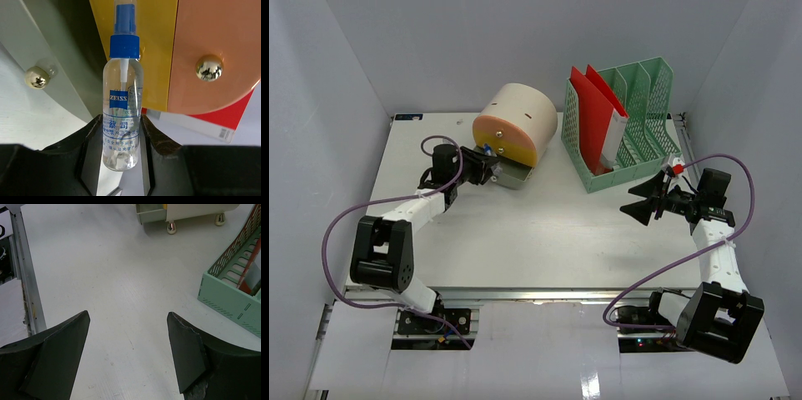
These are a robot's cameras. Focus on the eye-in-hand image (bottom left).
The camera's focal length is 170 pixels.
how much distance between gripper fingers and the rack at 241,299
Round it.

I'd put it at 8 inches.

